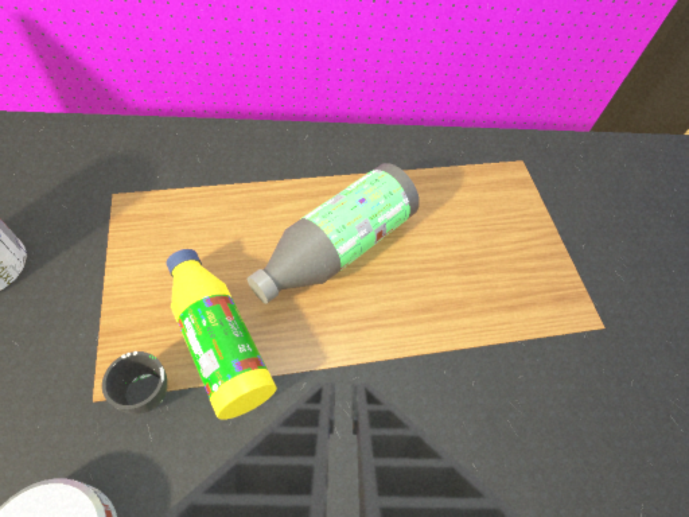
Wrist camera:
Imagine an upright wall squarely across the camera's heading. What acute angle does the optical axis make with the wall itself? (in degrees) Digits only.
32
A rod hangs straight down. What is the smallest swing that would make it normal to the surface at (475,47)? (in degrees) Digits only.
90
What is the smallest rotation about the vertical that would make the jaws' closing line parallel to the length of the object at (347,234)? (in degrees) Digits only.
44
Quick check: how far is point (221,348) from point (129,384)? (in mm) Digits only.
98
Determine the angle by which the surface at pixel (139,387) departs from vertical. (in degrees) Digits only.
89
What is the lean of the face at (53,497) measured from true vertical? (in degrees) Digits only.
90
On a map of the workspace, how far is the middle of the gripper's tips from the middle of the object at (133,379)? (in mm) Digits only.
170
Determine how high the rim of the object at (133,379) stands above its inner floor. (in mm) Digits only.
34
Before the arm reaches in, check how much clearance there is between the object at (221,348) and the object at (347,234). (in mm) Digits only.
19
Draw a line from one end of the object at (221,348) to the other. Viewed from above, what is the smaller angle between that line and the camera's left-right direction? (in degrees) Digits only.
60
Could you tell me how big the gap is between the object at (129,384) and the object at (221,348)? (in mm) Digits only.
24
